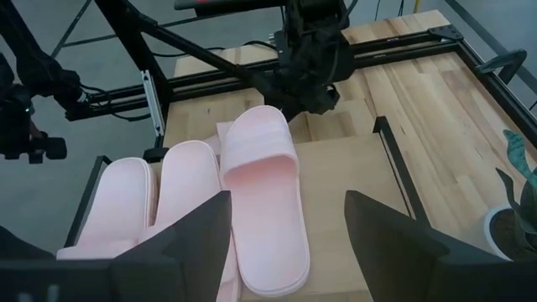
lateral/vertical alignment correction for the potted plant at (515, 234)
A rough figure will do.
12 in to the right, then 6 in down
how much further forward from fingertips to the potted plant at (515, 234)
A rough figure will do.
7 in
